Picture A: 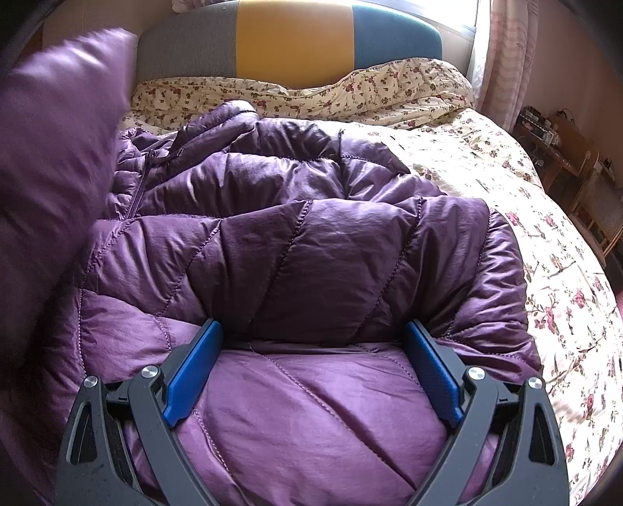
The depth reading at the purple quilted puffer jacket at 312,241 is 0.102 m.
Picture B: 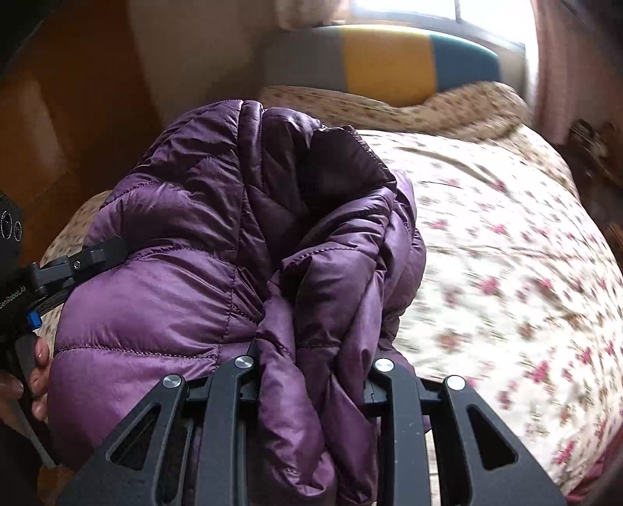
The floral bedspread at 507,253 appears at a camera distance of 0.236 m.
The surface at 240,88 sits 1.116 m from the camera.
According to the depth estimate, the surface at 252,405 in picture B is 0.064 m from the camera.
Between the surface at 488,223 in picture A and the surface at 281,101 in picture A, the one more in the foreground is the surface at 488,223 in picture A.
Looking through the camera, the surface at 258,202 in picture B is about 0.136 m away.
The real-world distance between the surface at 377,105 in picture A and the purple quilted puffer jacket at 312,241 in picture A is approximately 0.785 m.
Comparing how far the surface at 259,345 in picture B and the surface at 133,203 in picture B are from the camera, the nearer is the surface at 259,345 in picture B.
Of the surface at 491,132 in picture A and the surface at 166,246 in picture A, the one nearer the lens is the surface at 166,246 in picture A.
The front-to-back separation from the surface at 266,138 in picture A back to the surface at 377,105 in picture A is 0.500 m.
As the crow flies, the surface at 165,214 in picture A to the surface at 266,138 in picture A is 0.089 m.
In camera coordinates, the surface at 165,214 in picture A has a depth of 0.135 m.
